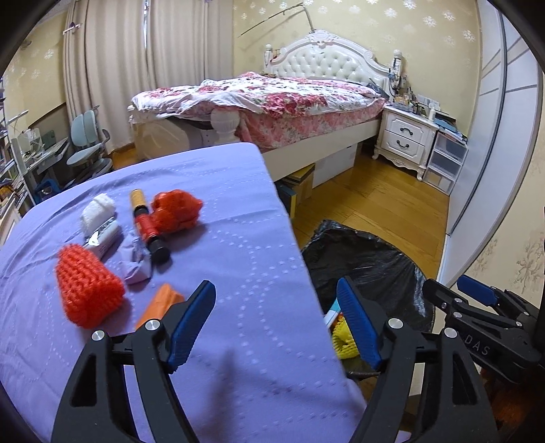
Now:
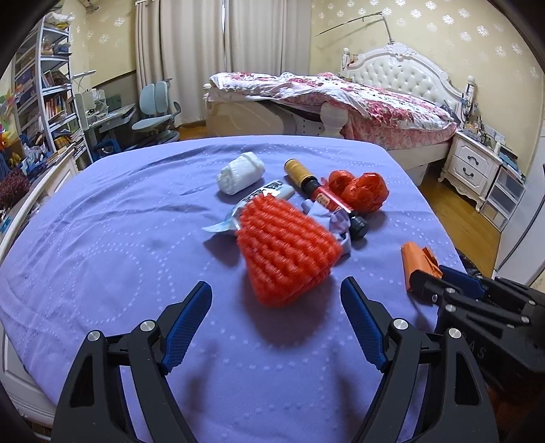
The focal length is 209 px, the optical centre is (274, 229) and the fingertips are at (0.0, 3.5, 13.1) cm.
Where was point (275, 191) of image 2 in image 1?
[103, 231]
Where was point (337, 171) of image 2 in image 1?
[158, 194]
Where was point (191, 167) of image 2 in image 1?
[78, 212]
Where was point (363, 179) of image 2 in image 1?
[160, 201]
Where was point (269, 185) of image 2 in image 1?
[103, 224]
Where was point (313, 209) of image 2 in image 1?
[124, 241]
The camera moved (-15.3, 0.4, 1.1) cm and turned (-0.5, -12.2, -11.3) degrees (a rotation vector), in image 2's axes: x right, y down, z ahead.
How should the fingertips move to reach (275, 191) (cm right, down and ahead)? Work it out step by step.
Match in image 1: (103, 231)
Lens distortion: too large to triangulate
Estimated depth ≈ 21.2 cm
Right of the camera = (x − centre x) × depth ÷ focal length = (275 − 274) × 21.2 ÷ 209 = 0.1 cm
Down from the camera = (y − centre y) × depth ÷ focal length = (191 − 229) × 21.2 ÷ 209 = -3.9 cm
Offset = (right, down, depth) − fingertips = (0.1, -3.9, 21.2) − (0.0, 3.5, 13.1) = (0.1, -7.4, 8.1) cm
Would closing now pinch that exact spot? no
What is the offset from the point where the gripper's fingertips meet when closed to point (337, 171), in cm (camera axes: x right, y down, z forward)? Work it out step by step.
Match in image 1: (158, 194)
Lens distortion: too large to triangulate
Estimated depth ≈ 22.7 cm
Right of the camera ≈ 7.3 cm
Down from the camera ≈ -6.6 cm
Offset = (right, down, depth) − fingertips = (7.3, -6.6, 22.7) − (0.0, 3.5, 13.1) = (7.3, -10.1, 9.6) cm
Would closing now pinch that exact spot? no
